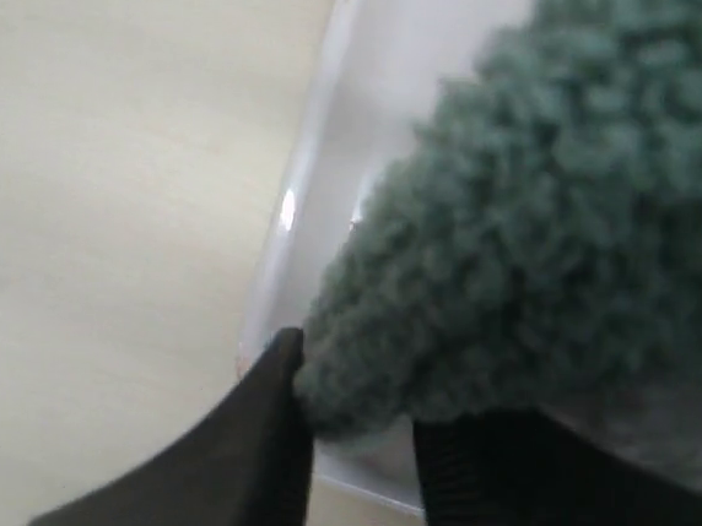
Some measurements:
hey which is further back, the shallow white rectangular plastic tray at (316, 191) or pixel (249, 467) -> shallow white rectangular plastic tray at (316, 191)
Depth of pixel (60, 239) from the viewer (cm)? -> 17.8
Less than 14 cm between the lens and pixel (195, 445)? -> Yes
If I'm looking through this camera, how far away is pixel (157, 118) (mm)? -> 178
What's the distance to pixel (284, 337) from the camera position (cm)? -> 11.2
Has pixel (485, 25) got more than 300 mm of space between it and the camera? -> No
